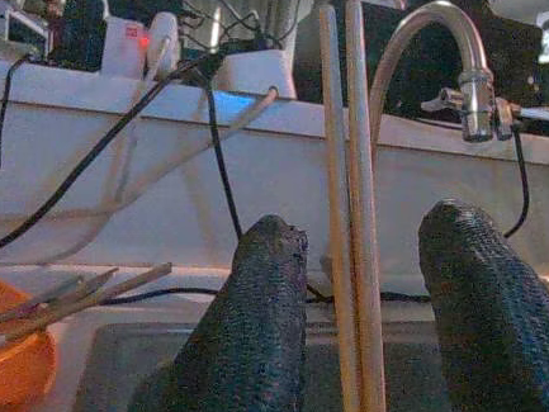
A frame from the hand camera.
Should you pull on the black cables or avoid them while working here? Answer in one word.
Avoid
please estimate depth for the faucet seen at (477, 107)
Roughly 376 mm.
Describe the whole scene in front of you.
You are looking at a cluttered sink area, with two dark, textured gripper fingers reaching in from the bottom and a pair of long, pale rods standing between them. A metal faucet is at the upper right, and part of an orange object shows at the left edge. Black cables run across the white surfaces, and some white devices sit along the ledge at the back.
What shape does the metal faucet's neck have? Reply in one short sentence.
It curves over in an arch, like an upside-down U.
